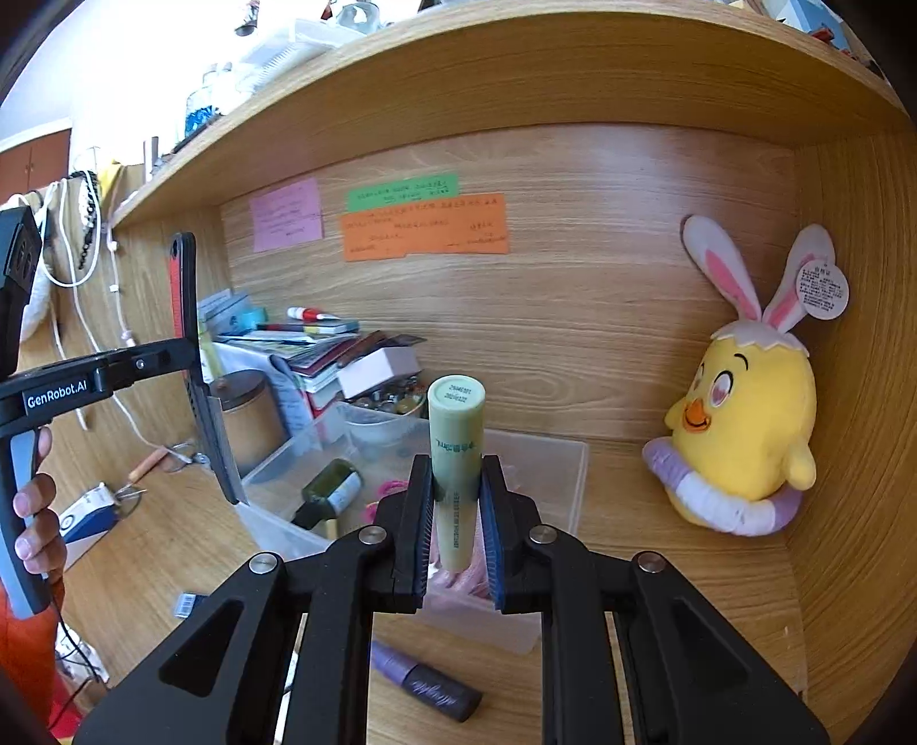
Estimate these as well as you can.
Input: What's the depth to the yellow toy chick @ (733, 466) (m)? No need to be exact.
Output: 0.19 m.
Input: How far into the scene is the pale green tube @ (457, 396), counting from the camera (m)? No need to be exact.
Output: The camera is 0.10 m from the pale green tube @ (457, 396).
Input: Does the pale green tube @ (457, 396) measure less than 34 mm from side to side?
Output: Yes
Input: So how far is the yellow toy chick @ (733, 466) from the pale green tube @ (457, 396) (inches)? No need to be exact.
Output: Just about 9 in.
